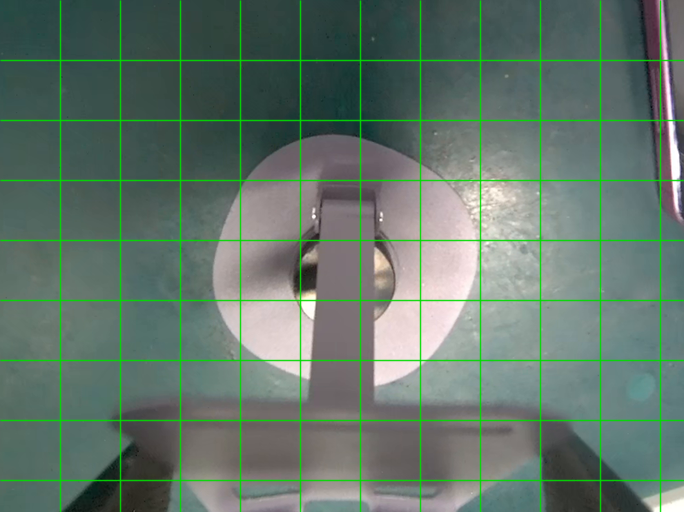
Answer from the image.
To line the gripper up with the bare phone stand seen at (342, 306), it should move 0.3 cm to the left and 1.1 cm up.
